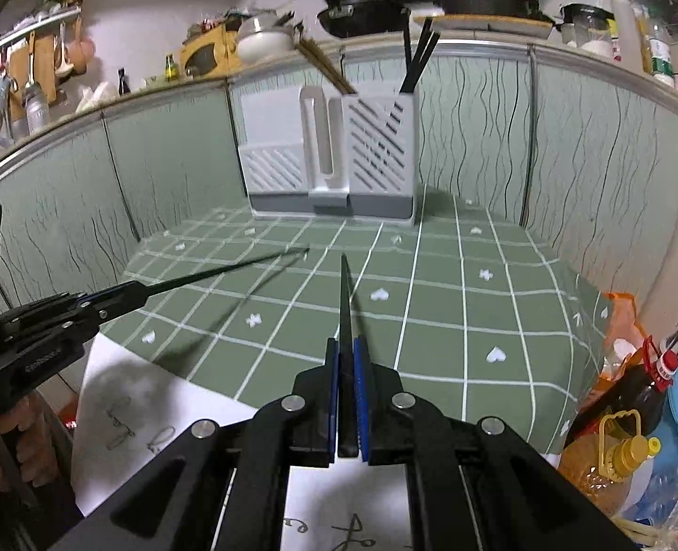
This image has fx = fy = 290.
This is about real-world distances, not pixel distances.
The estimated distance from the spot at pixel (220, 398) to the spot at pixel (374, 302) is 14.5 cm.
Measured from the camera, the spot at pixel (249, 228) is 39.1 cm away.
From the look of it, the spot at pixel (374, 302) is 24.1 cm from the camera.
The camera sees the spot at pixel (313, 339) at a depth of 21.4 cm.
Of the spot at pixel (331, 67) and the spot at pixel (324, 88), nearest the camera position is the spot at pixel (331, 67).
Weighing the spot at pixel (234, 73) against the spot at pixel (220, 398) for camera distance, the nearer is the spot at pixel (220, 398).
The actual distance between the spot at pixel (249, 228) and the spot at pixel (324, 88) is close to 22.8 cm.
